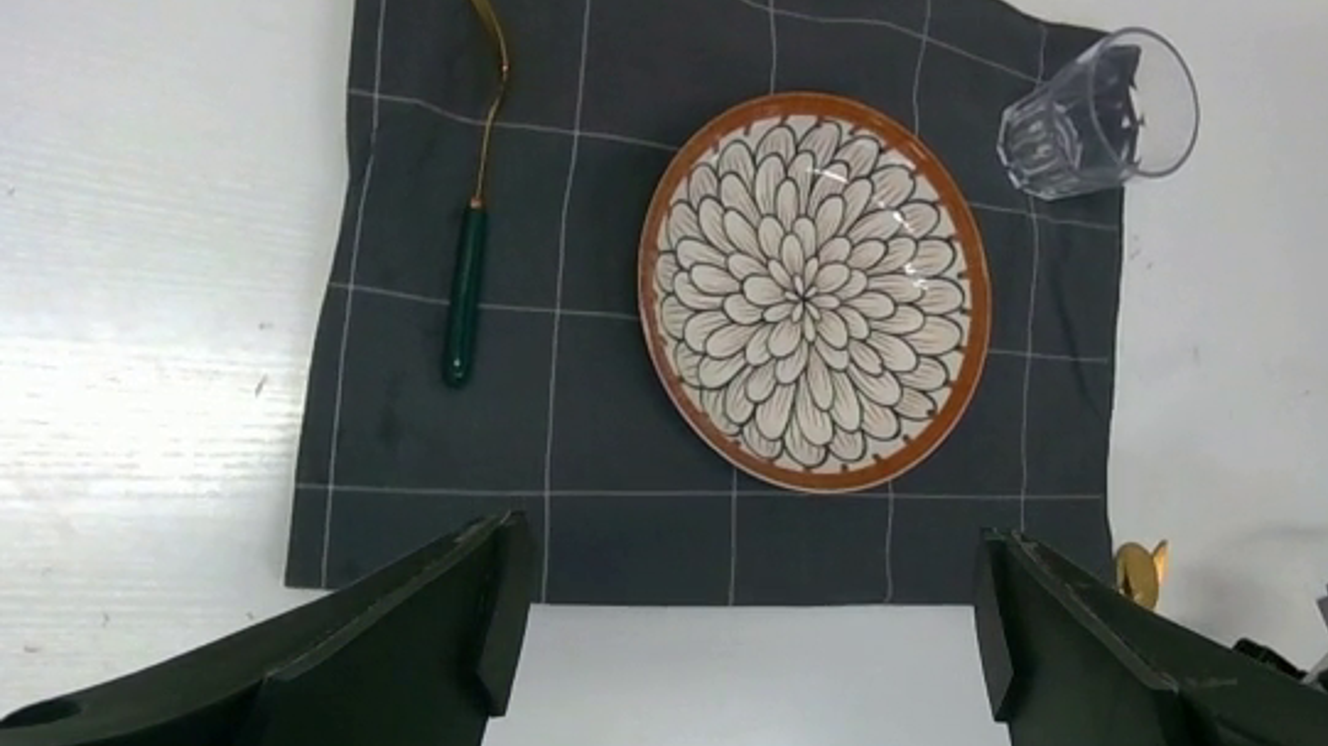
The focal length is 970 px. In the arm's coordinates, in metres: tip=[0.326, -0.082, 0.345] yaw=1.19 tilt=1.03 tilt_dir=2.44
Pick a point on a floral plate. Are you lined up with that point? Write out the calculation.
Floral plate: pixel (816, 300)
Where the gripper would land if it went straight down: (442, 516)
Gap right in the image ≈ 0.190 m
Gap up in the image ≈ 0.118 m
Image right, in the arm's axes = (cos(yaw), sin(yaw)) = (cos(1.19), sin(1.19)) = (0.372, 0.928)
Image up, in the arm's axes = (-sin(yaw), cos(yaw)) = (-0.928, 0.372)
Move = gap right * image right + gap up * image up = 0.190 * (0.372, 0.928) + 0.118 * (-0.928, 0.372) = (-0.039, 0.220) m
Target = tip + move = (0.326, -0.082) + (-0.039, 0.220) = (0.287, 0.138) m
Distance to move = sqrt((-0.039)^2 + 0.220^2) = 0.223 m
Lined up (within 0.02 m)? 0.223 >= 0.02, so no
